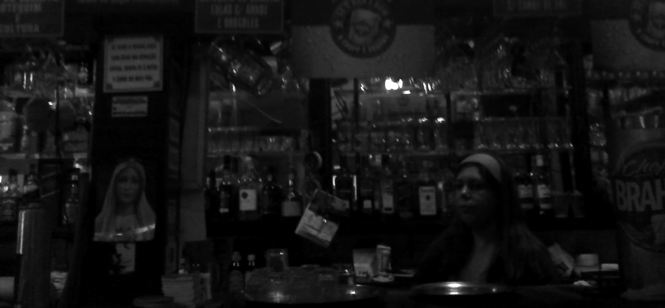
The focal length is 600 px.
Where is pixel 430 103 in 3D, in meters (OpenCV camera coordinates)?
(0.61, -0.31, 3.76)

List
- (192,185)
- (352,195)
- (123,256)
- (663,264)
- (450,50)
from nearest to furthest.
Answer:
(663,264), (123,256), (192,185), (450,50), (352,195)

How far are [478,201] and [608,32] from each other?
0.74m

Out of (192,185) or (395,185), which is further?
(395,185)

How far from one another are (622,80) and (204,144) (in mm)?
2833

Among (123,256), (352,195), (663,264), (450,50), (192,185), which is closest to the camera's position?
(663,264)

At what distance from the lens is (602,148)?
3605mm

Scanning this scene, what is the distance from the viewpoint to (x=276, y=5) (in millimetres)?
1904

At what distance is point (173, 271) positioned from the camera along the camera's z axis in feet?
6.14

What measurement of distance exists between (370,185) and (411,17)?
5.74 feet

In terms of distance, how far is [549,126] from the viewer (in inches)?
140

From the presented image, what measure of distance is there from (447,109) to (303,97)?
89 cm

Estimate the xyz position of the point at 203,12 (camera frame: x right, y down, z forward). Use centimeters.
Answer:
(-39, -43, 183)

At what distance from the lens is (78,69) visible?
375cm

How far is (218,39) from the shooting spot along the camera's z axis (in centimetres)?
208

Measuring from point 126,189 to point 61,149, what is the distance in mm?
2179

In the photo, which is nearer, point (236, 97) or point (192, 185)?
point (192, 185)

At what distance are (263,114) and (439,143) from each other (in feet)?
3.63

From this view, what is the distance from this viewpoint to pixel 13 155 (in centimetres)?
368

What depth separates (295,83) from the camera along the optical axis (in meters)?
3.62

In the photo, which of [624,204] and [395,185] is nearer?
[624,204]

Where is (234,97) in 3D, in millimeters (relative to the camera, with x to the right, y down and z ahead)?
(-615, -354, 3753)

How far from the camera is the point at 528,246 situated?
7.28 feet
